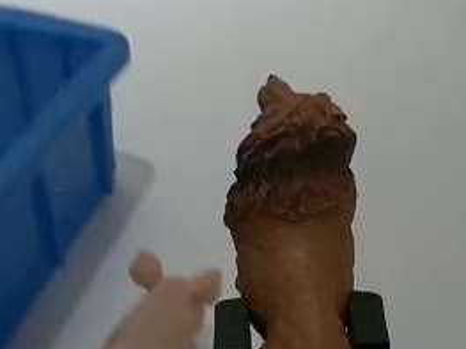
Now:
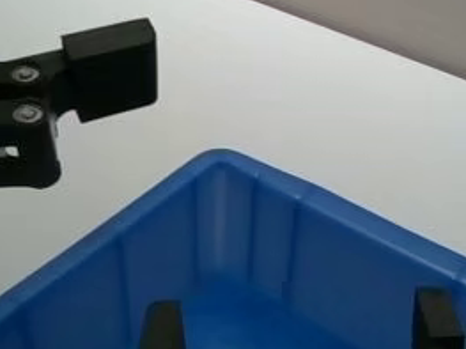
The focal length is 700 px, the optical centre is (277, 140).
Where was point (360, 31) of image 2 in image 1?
out of view
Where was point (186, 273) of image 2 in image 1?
out of view
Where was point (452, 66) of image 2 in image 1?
out of view
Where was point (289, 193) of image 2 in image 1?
out of view
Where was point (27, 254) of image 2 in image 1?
out of view
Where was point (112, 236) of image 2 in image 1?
out of view
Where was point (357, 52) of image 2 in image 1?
out of view
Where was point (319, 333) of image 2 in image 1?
out of view
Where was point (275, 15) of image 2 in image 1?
out of view
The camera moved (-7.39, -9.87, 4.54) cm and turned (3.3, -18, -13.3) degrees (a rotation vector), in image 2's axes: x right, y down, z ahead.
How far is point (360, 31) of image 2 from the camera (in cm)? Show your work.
Same point in image 1: out of view, so can't triangulate
Estimated depth ≈ 58.1 cm
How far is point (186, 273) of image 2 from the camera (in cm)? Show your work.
Same point in image 1: out of view, so can't triangulate
Estimated depth ≈ 33.4 cm
